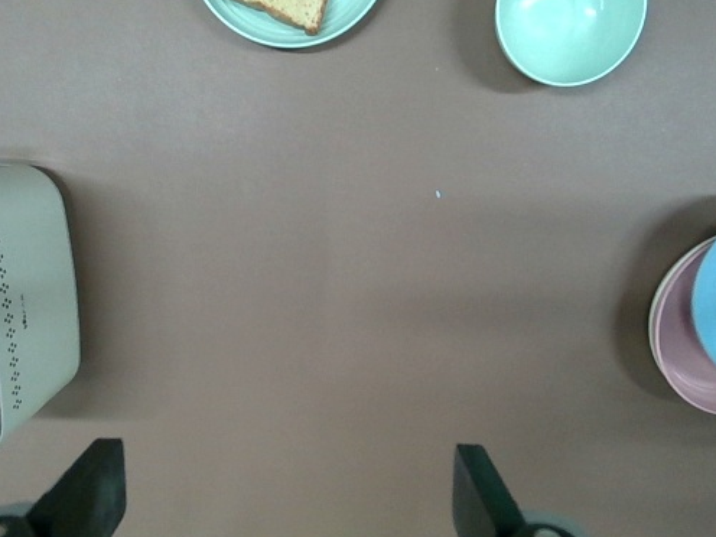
Input: Report the depth value at the surface at (309, 293). Use cm.
Output: 60.6 centimetres
Input: How far apart are the surface at (692, 23) and the surface at (9, 251) in real space, point to point (cm)?
Output: 67.4 centimetres
Input: What's the distance to the surface at (9, 251) from the camera position (cm)?
Output: 45.7 centimetres
Input: camera to the surface at (205, 168) distance pls
Use cm.
Output: 57.4 centimetres
Input: How much distance lies between the surface at (415, 35) and the surface at (309, 293), point to point (cm)?
Output: 28.5 centimetres
Input: Need depth of the surface at (282, 217) from the camera. Use cm.
Output: 58.7 centimetres
Input: How much distance separates the camera from the surface at (371, 95) (cm)?
Output: 56.6 centimetres
